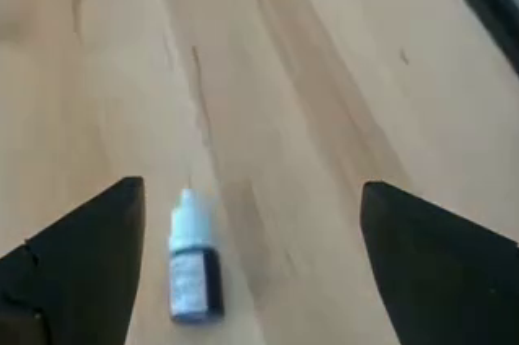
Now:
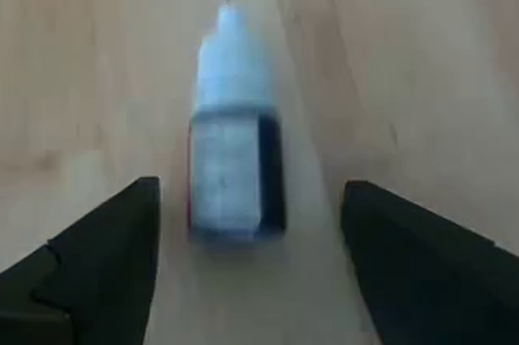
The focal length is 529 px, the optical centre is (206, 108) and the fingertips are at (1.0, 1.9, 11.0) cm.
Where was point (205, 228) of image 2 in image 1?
[177, 315]
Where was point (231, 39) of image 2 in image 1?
[189, 209]
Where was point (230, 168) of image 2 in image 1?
[189, 281]
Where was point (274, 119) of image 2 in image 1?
[215, 252]
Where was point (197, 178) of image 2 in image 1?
[172, 288]
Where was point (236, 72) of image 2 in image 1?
[191, 228]
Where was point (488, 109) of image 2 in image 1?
[343, 244]
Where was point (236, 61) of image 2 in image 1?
[191, 221]
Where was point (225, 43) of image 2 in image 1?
[185, 211]
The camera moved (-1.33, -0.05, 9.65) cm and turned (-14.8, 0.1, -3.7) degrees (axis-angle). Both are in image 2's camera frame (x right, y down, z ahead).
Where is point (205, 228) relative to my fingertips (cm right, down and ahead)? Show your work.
Match in image 1: (177, 315)
Lens distortion: small
With the camera's turn undone = (177, 315) rotated by (14.8, -0.1, 3.7) degrees = (170, 167)
Shift in y = 167 - 228 = -61 px
Pixels from centre = 167 - 108 = 59 px
Depth = (focal length * move down - pixels from centre * move ahead) / shift = (529 * (-0.05) - 59 * 9.65) / (-61) = (-26.45 - 569.35) / (-61) = -595.8 / (-61) = 9.8 cm
Right of the camera = (x - centre x) * depth / focal length = (205 - 206) * 9.8 / 529 = 0.0 cm
Down from the camera = (y - centre y) * depth / focal length = (228 - 108) * 9.8 / 529 = 2.2 cm
Offset = (right, down, depth) - fingertips = (0.0, 2.2, 9.8) - (1.0, 1.9, 11.0) = (-1.0, 0.3, -1.2) cm
Is that point where the fingertips would close? yes
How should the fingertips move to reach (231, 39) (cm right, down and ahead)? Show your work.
Match in image 1: (189, 209)
Lens distortion: small
With the camera's turn undone = (189, 209) rotated by (14.8, -0.1, 3.7) degrees = (186, 70)
Shift in x = 186 - 231 = -45 px
Pixels from centre = 186 - 206 = -20 px
Depth = (focal length * move right - pixels from centre * move ahead) / shift = (529 * (-1.33) - (-20) * 9.65) / (-45) = (-703.57 - (-193)) / (-45) = -510.57 / (-45) = 11.3 cm
Right of the camera = (x - centre x) * depth / focal length = (231 - 206) * 11.3 / 529 = 0.5 cm
Down from the camera = (y - centre y) * depth / focal length = (39 - 108) * 11.3 / 529 = -1.5 cm
Offset = (right, down, depth) - fingertips = (0.5, -1.5, 11.3) - (1.0, 1.9, 11.0) = (-0.5, -3.4, 0.3) cm
Is that point where the fingertips would close? no
